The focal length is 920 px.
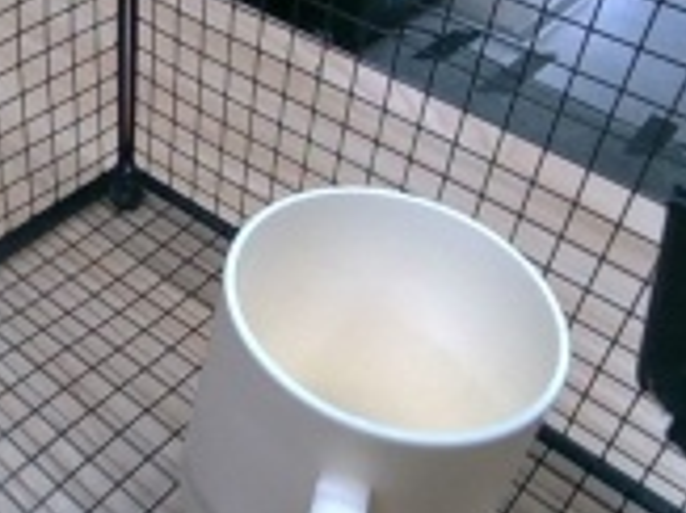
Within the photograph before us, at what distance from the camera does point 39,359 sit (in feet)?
1.02

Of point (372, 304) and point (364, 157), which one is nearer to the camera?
point (372, 304)

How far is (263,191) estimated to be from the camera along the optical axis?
1.311 ft

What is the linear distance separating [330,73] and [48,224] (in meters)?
0.18

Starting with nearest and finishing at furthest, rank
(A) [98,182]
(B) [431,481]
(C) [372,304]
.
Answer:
(B) [431,481]
(C) [372,304]
(A) [98,182]

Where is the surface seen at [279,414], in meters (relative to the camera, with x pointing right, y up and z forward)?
(-0.014, -0.034, 0.202)

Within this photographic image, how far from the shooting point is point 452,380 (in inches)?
10.58

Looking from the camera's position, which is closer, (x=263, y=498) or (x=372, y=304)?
(x=263, y=498)

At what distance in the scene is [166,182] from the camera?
1.292 feet

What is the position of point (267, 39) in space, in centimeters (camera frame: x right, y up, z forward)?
(-4.1, 11.8, 49.2)

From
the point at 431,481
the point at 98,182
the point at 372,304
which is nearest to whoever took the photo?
the point at 431,481

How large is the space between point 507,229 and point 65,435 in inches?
8.16

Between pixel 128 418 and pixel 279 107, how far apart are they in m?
0.20

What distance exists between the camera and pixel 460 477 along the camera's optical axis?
20.6cm

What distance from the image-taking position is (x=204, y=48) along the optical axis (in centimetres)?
47.4

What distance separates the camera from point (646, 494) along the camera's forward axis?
31.5cm

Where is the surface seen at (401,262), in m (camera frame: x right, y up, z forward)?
(0.015, -0.001, 0.263)

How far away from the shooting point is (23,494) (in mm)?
275

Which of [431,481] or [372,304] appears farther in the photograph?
[372,304]

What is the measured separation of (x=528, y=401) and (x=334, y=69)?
11.10 inches

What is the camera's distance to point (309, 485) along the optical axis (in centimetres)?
20.7

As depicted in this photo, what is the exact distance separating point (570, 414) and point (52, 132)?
23.6 centimetres

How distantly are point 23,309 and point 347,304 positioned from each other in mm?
131
